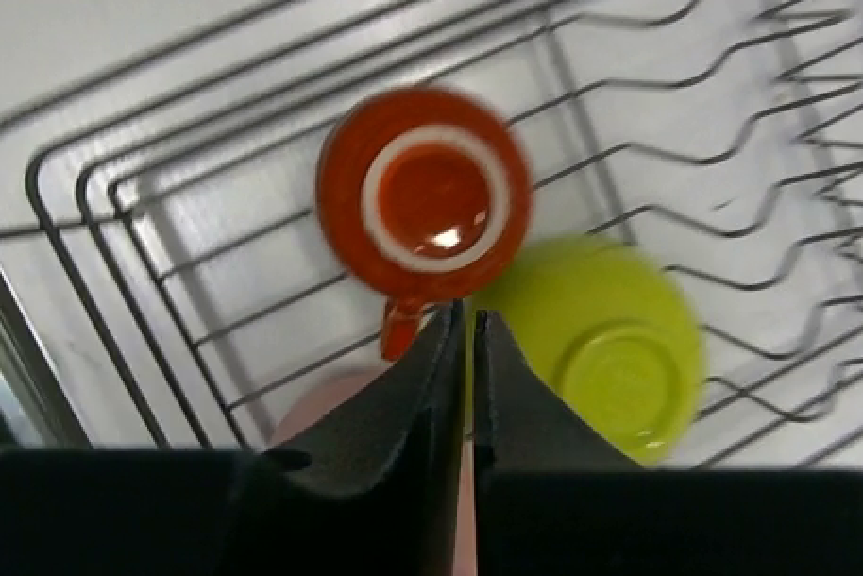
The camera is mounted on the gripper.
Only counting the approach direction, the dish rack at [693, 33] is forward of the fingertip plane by nine inches.
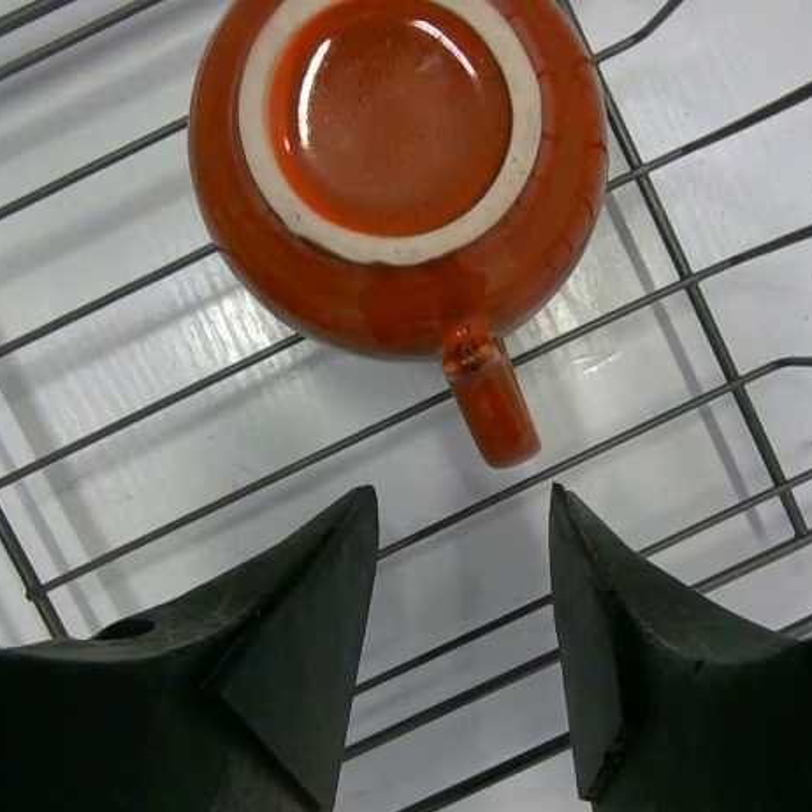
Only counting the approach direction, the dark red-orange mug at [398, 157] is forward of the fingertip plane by one inch.
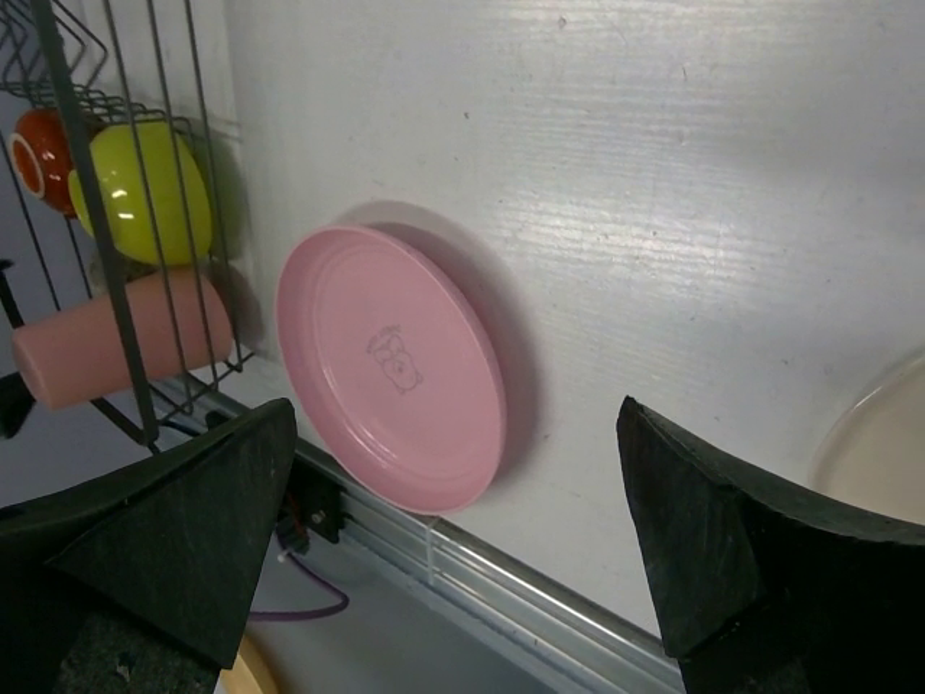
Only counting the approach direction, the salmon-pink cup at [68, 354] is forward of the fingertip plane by six inches.
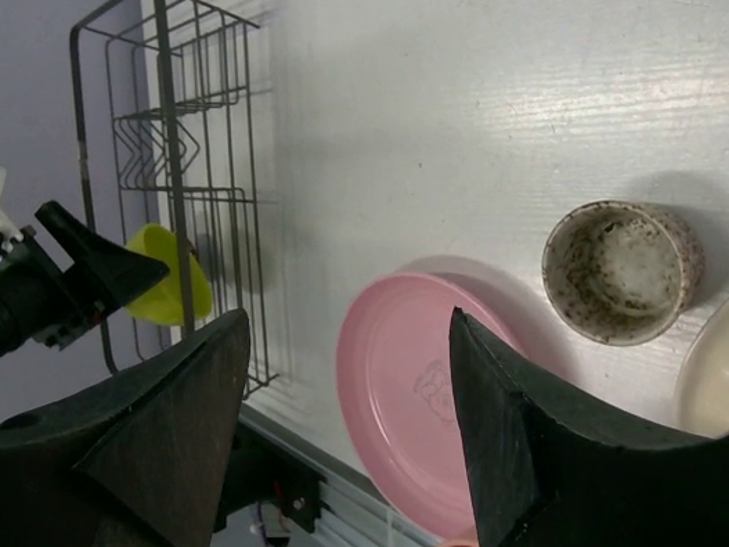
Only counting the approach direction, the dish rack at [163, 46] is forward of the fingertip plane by thirteen inches.
